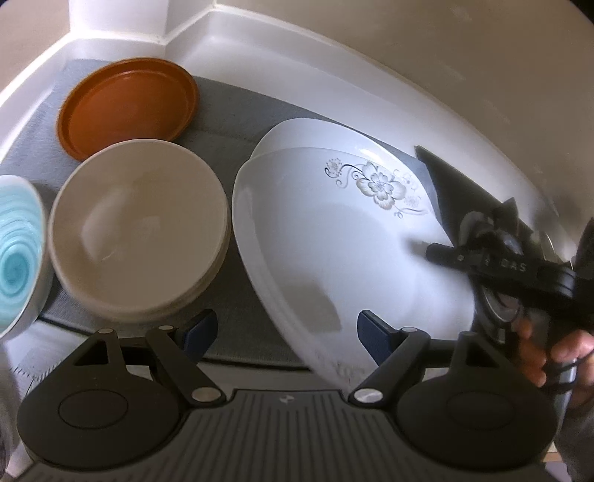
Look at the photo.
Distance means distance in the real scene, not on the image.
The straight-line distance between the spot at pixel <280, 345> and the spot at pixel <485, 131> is 48.6 cm.
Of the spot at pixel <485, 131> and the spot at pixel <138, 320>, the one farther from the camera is the spot at pixel <485, 131>.
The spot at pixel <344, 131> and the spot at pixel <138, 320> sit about 23.4 cm from each other.
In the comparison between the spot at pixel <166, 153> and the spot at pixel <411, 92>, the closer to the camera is the spot at pixel <166, 153>.
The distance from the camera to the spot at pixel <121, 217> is 16.4 cm.
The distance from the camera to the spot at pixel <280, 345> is 17.4 cm.
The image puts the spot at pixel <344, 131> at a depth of 24.4 cm.
